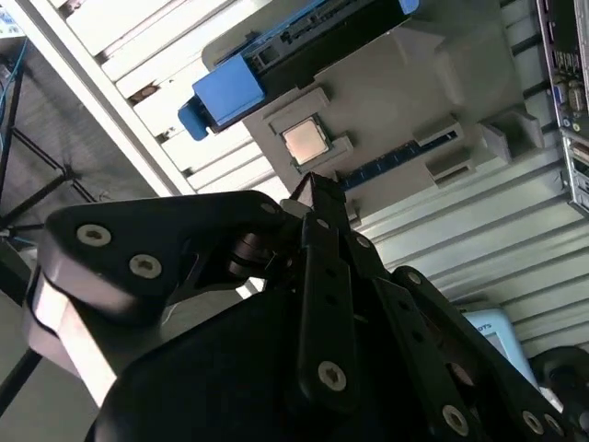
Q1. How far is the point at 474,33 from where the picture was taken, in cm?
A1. ~15.8 cm

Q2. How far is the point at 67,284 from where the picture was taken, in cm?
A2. ~6.9 cm

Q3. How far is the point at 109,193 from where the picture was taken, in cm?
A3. ~131.4 cm

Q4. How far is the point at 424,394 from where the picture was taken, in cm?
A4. ~6.9 cm

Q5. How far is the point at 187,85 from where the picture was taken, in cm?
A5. ~31.6 cm

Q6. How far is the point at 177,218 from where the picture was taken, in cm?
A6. ~9.1 cm

